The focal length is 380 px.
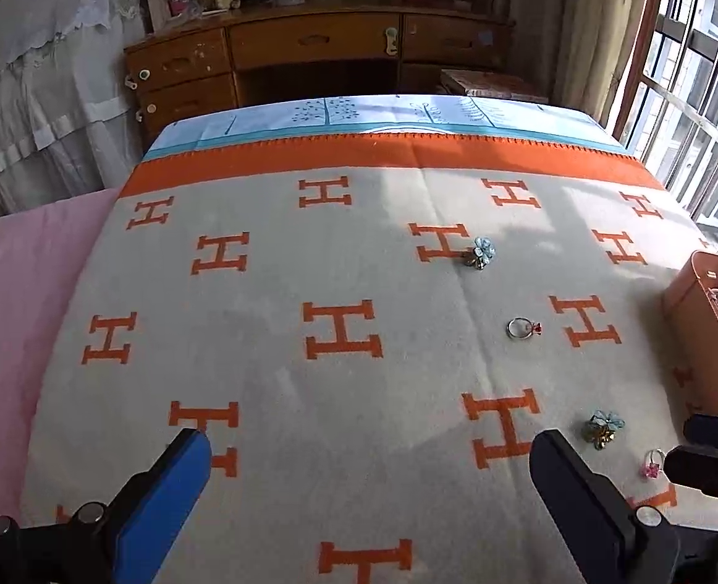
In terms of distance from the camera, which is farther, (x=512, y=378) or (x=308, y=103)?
(x=308, y=103)

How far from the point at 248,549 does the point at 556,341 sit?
22.3 cm

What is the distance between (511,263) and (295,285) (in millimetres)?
161

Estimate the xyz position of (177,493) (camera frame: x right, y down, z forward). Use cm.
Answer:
(-4.9, 5.3, 8.3)

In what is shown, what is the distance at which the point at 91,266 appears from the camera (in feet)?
0.941

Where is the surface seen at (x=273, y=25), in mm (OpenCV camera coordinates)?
(-244, -766, 874)

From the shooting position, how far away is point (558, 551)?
5.61 inches

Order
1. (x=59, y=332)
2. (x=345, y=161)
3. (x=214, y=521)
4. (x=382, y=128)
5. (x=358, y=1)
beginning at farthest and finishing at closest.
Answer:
(x=358, y=1), (x=382, y=128), (x=345, y=161), (x=59, y=332), (x=214, y=521)

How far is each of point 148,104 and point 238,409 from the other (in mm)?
1213

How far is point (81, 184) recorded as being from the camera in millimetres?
1040

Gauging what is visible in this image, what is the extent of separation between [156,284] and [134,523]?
0.789 feet

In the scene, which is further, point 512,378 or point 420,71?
point 420,71

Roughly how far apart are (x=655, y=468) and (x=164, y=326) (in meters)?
0.341

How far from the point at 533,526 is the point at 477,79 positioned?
0.991 metres

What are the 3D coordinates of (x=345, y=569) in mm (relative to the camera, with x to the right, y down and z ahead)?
(-7, 131, 146)

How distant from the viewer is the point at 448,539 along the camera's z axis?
0.154 metres

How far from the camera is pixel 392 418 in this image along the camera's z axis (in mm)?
198

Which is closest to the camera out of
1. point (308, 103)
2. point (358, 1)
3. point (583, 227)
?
point (583, 227)

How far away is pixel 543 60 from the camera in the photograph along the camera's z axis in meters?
0.829

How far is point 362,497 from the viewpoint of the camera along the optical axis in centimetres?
17.0

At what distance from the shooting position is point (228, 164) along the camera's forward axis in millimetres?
374

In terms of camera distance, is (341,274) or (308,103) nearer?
(341,274)

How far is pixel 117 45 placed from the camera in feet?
2.852
